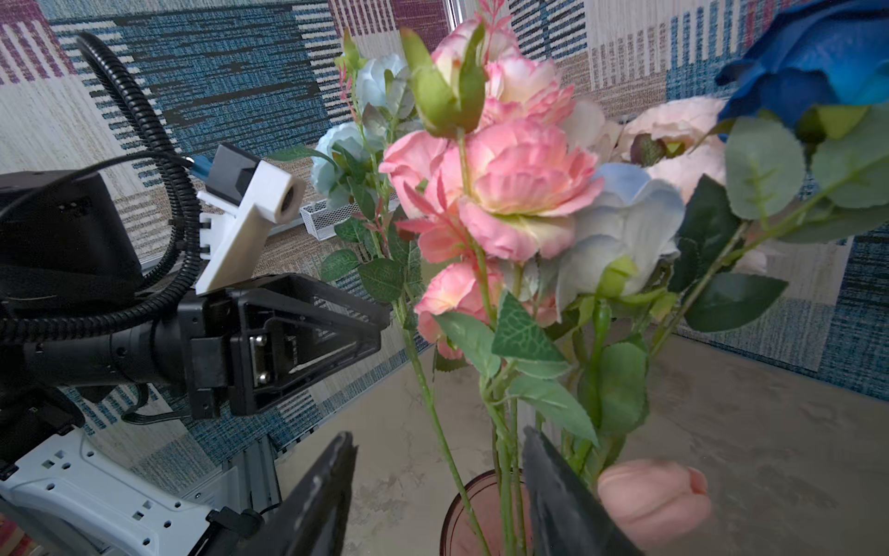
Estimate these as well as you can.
The vase sits on which side of the fingers, left or right?
right
The rose at (801, 76) sits on which side of the fingers, left or right?
right
Hand frame: the vase's up/down offset from the tool axis? No need to be exact.
down by 0.17 metres
